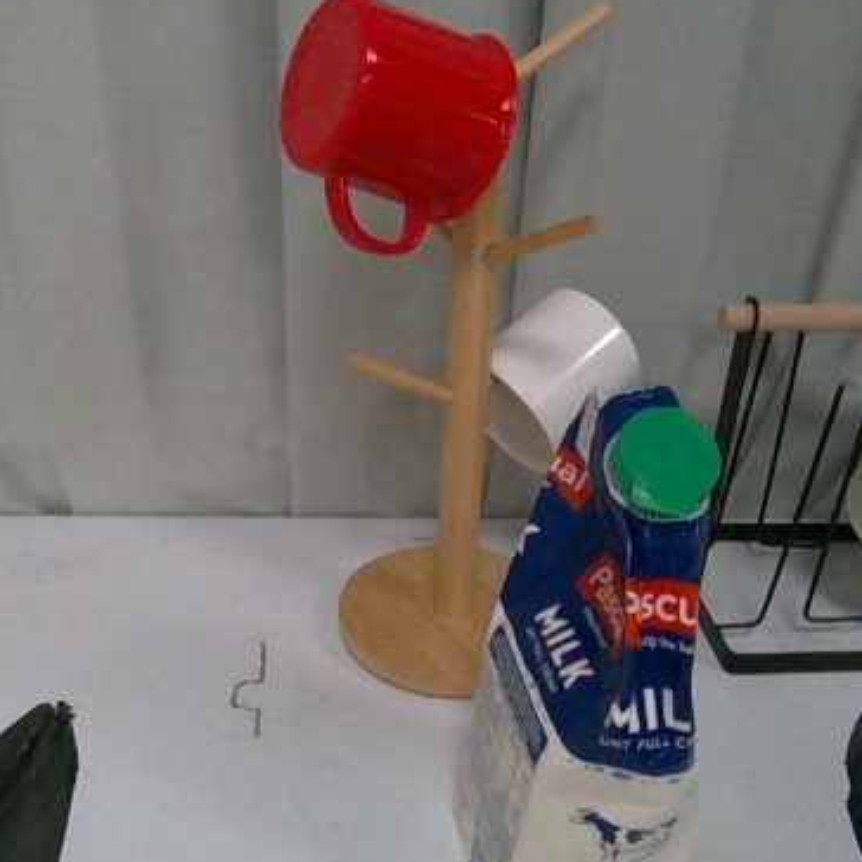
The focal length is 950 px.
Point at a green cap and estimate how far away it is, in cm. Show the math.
Position in the image: (666, 458)
Edge pixels: (626, 425), (701, 500)
Span in pixels = √((701 − 626)² + (500 − 425)²) = 106 px
Real span ≈ 3.0 cm
Depth = focal length × real span ÷ span in pixels = 950 × 3.0 ÷ 106 = 26.9 cm
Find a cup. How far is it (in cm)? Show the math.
Position in the image: (396, 110)
Edge pixels: (351, 243), (427, 19)
Span in pixels = √((427 − 351)² + (243 − 19)²) = 237 px
Real span ≈ 8.2 cm
Depth = focal length × real span ÷ span in pixels = 950 × 8.2 ÷ 237 = 32.9 cm
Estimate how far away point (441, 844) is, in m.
0.397
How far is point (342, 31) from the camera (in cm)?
33.2
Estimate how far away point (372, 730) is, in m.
0.454
